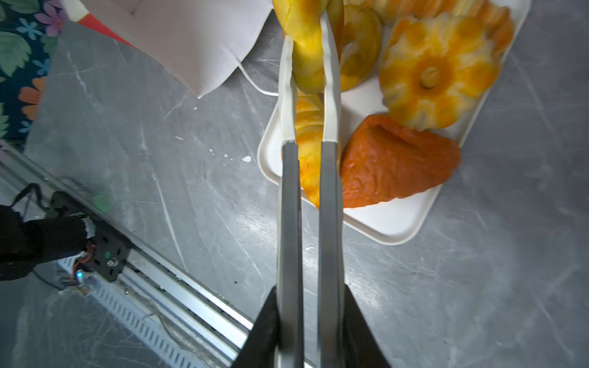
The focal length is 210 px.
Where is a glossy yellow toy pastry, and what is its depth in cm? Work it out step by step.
Location: (440, 68)
Edge pixels: (400, 37), (475, 103)
Apparent size = √((475 − 400)² + (103 − 37)²) = 100 px
Actual size ≈ 7.9 cm
Depth = focal length × actual size / apparent size = 210 × 7.9 / 100 = 16.6 cm
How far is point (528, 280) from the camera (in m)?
0.22
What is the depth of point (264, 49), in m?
0.30
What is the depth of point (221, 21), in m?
0.28
